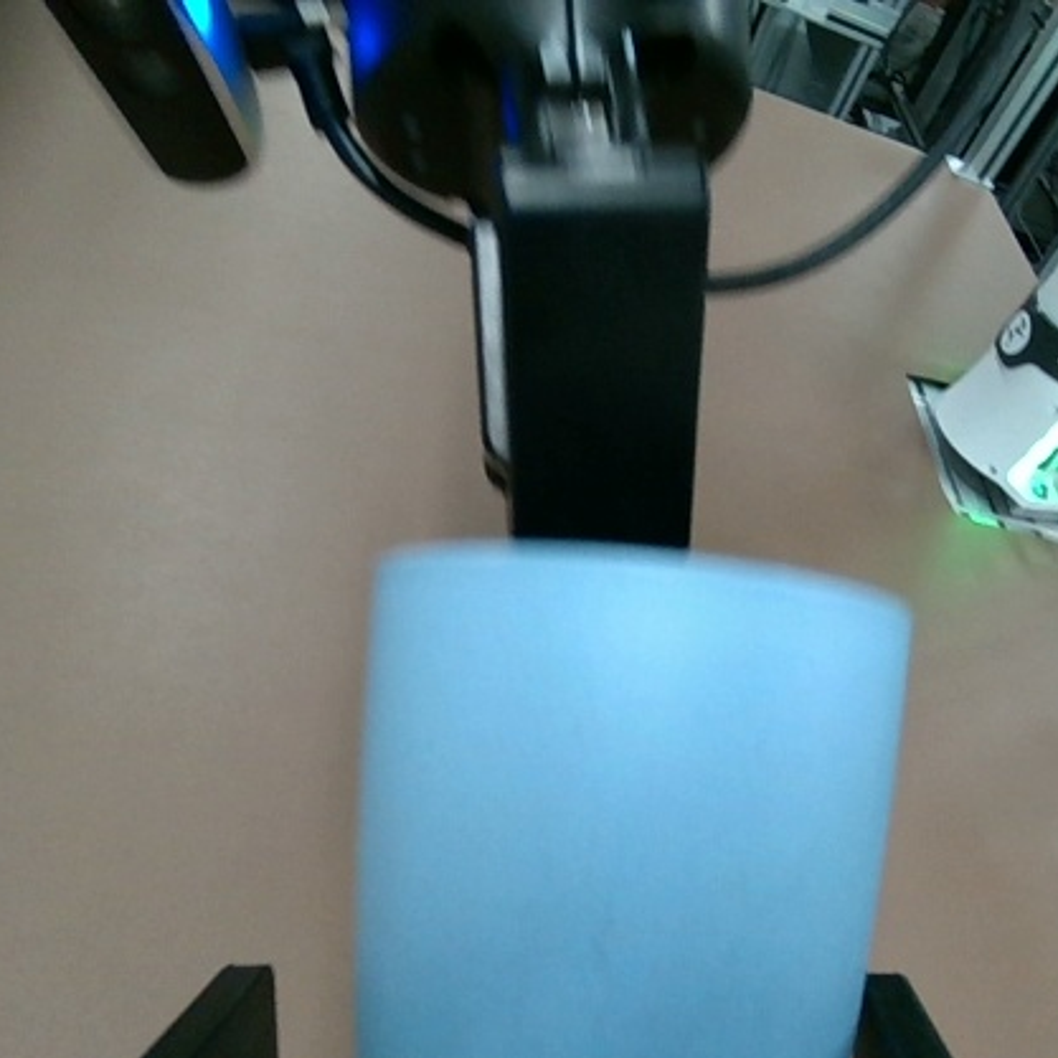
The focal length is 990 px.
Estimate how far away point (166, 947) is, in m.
0.439
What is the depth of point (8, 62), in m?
0.808
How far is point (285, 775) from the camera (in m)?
0.509
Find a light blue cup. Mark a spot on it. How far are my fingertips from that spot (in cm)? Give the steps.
Where the fingertips would meet: pixel (570, 991), depth ≈ 16.4 cm
Light blue cup: pixel (633, 747), depth ≈ 11.6 cm
Ahead = object depth − fingertip depth = 11.6 − 16.4 = -4.8 cm
Right of the fingertips ≈ 1.0 cm
Down from the fingertips ≈ -4.7 cm
Total distance = √(ahead² + right² + down²) = √((-4.8)² + 1.0² + (-4.7)²) = 6.8 cm
